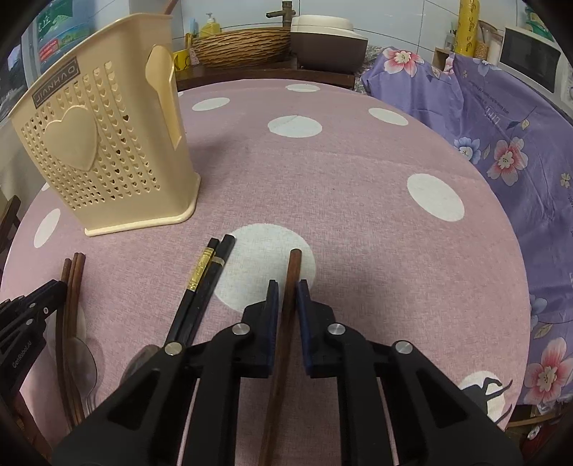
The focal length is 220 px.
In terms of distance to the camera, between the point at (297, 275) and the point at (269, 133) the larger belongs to the point at (269, 133).
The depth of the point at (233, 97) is 350 millimeters.
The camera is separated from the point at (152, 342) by 105 millimeters.
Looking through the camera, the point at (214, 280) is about 130 millimeters away.
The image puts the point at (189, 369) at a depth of 62 millimeters.
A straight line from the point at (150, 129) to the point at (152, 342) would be 129 millimeters long.
